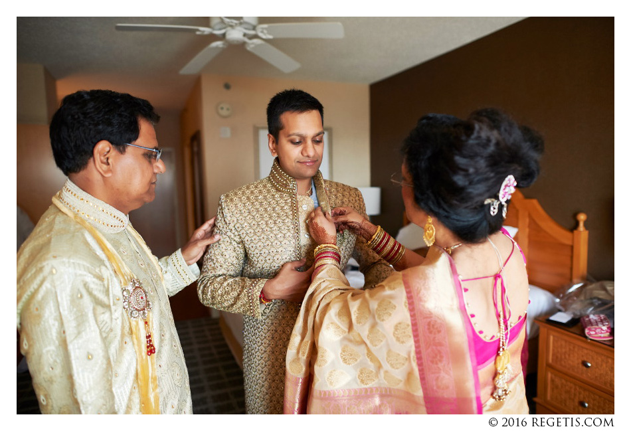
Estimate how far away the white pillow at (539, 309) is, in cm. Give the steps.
Edge pixels: (534, 285), (529, 339)
Real size ≈ 36.5 cm
Size in the image = √((534 − 529)² + (339 − 285)²) = 54 px
Focal length ≈ 370 px
Distance = focal length × real size ÷ size in the image = 370 × 36.5 ÷ 54 = 250.1 cm
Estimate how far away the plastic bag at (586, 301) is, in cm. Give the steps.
Edge pixels: (558, 304), (614, 304)
Real size ≈ 32.6 cm
Size in the image = 614 − 558 = 56 px
Distance = focal length × real size ÷ size in the image = 370 × 32.6 ÷ 56 = 215.4 cm
